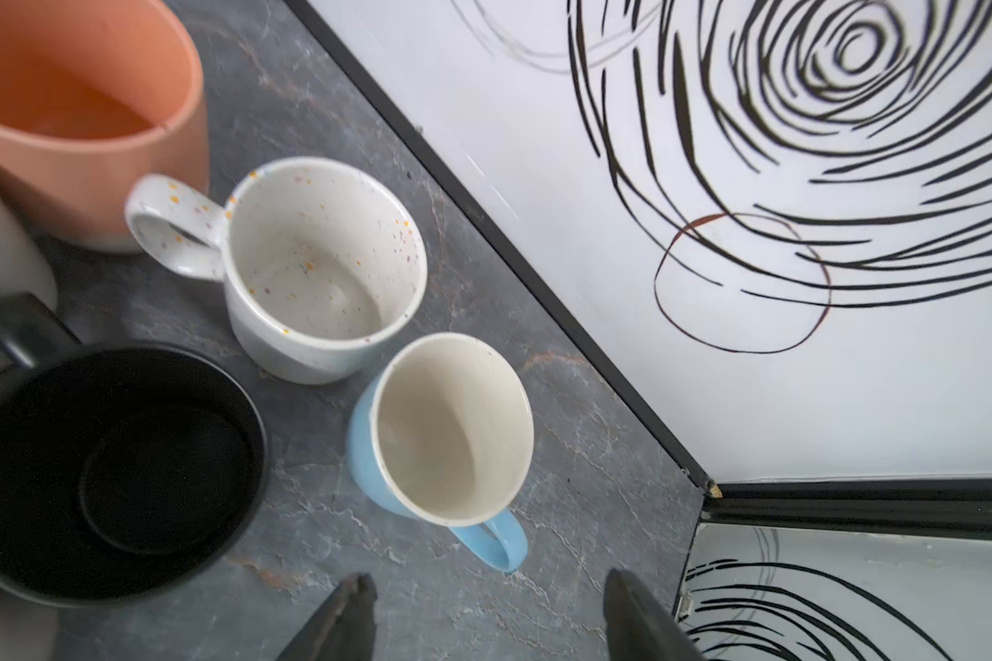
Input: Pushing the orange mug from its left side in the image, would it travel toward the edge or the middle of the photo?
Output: The middle.
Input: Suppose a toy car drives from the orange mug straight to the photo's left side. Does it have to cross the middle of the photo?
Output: No.
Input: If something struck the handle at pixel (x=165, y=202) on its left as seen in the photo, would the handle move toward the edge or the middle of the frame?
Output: The middle.
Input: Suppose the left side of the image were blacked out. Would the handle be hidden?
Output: Yes.
